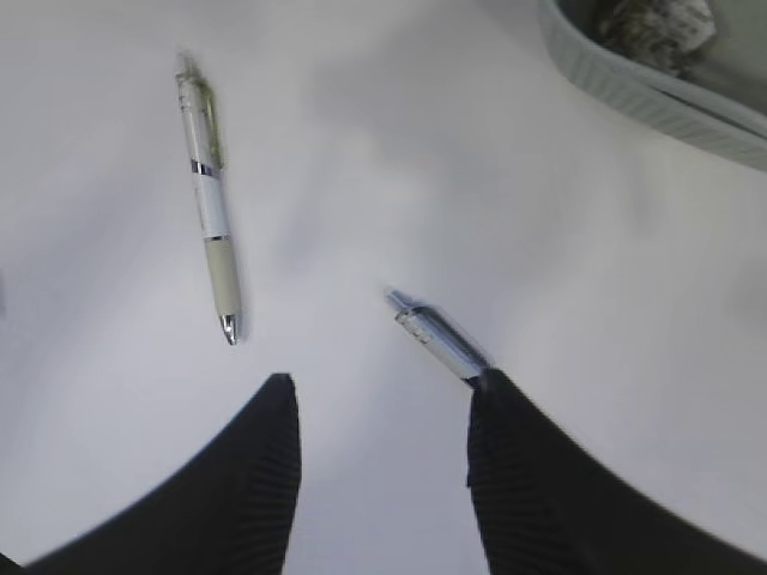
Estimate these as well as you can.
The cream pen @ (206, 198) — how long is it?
149 mm
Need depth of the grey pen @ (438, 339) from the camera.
280 mm
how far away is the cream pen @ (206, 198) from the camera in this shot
296 mm
